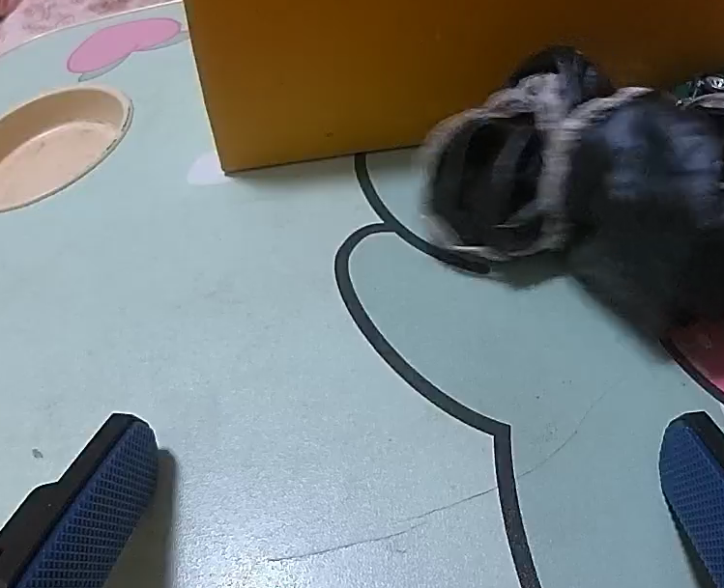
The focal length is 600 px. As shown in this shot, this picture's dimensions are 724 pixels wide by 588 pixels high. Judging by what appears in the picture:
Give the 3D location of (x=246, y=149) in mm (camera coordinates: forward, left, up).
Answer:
(170, 35, 42)

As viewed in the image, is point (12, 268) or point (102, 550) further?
point (12, 268)

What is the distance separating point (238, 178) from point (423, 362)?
8.5 centimetres

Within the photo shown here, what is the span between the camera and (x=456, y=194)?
0.141 metres

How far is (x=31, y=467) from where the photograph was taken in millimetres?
117

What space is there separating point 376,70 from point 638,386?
106 mm

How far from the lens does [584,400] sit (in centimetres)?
12.1

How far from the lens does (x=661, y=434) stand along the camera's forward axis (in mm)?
113

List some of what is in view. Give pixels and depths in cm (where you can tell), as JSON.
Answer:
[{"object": "table", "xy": [217, 347], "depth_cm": 13.6}, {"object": "orange box", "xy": [458, 55], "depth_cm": 15.4}, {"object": "black lace cloth", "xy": [565, 192]}]

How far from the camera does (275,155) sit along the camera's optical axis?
17.4 centimetres

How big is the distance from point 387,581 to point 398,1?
133 mm

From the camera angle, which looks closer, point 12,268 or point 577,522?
point 577,522

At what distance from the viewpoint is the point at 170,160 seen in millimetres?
184

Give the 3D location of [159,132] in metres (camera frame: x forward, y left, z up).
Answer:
(0.195, 0.072, 0.055)

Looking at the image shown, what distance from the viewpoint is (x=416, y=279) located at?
0.146 m

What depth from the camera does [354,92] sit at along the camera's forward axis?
0.160 meters

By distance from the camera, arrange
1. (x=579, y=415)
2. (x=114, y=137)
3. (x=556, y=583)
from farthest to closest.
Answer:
1. (x=114, y=137)
2. (x=579, y=415)
3. (x=556, y=583)

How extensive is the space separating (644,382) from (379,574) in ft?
0.232
